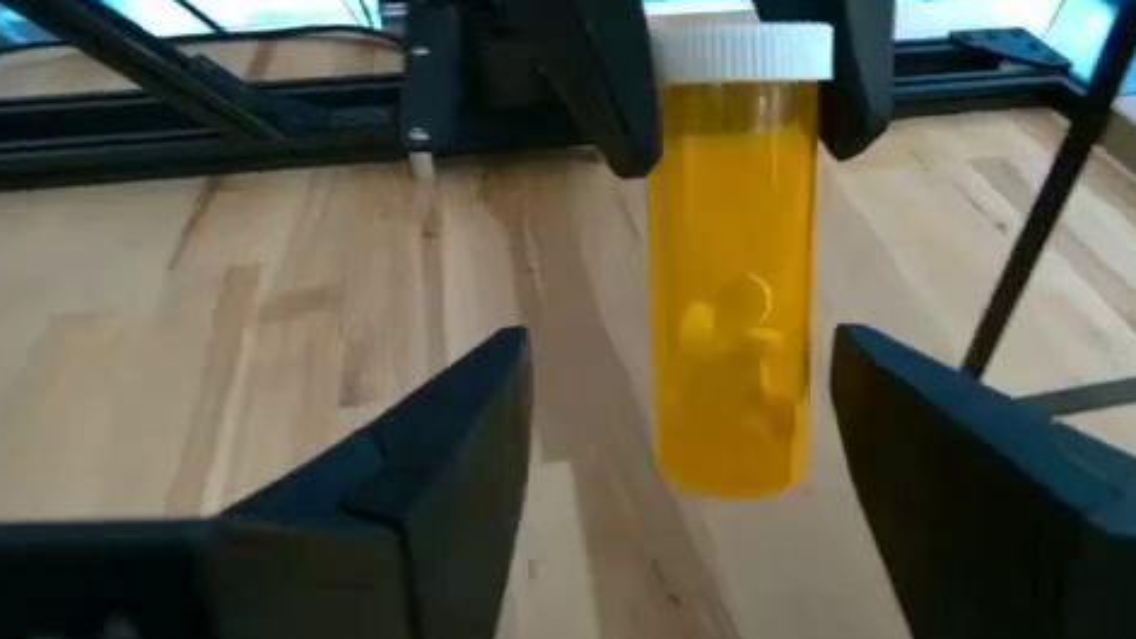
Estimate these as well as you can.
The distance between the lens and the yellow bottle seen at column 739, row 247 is 0.10 metres.
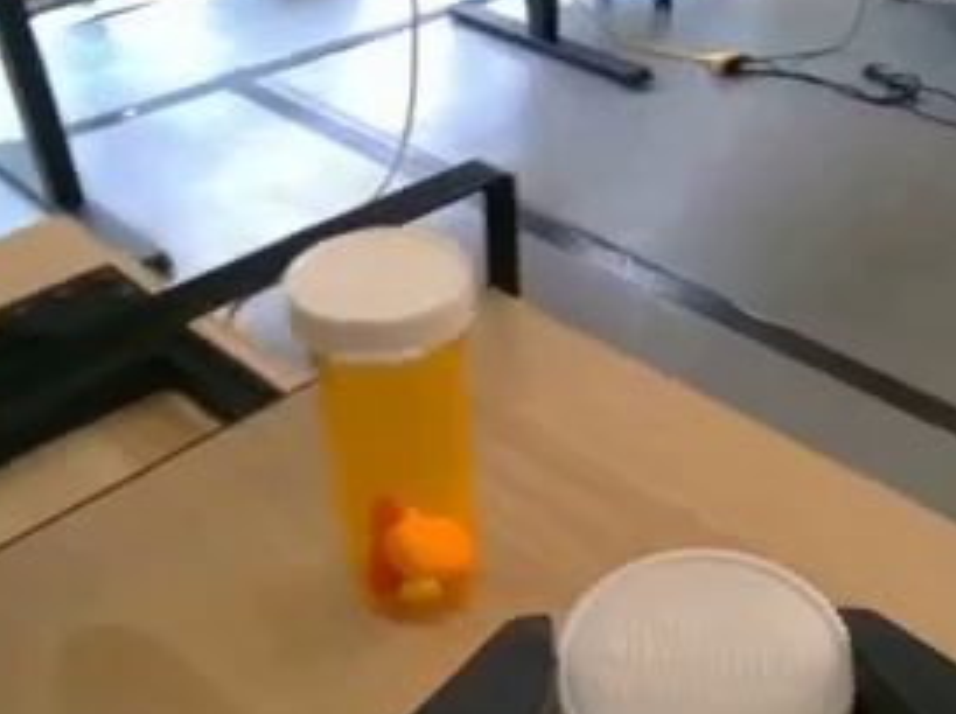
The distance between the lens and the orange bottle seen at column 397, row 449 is 0.17 metres.
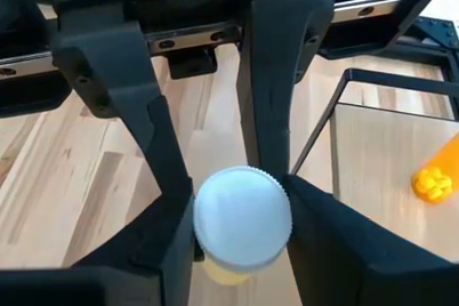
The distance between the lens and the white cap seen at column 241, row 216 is 0.09 metres.
